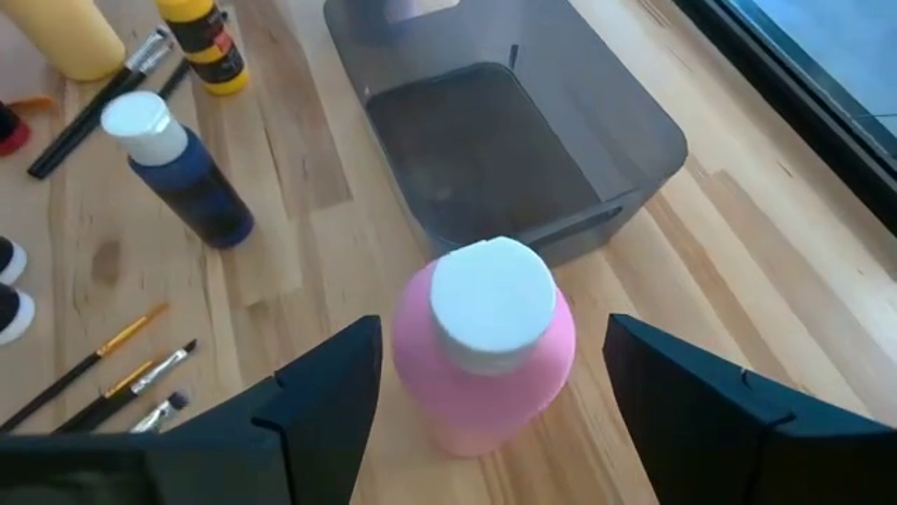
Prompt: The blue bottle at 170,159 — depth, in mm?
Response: approximately 213 mm

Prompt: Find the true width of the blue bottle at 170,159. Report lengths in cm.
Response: approximately 3 cm

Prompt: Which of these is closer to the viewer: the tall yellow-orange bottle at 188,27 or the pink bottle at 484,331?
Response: the pink bottle

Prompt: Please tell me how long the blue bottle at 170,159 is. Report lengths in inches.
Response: approximately 4 in

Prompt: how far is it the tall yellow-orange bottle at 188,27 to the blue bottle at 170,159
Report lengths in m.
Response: approximately 0.13 m

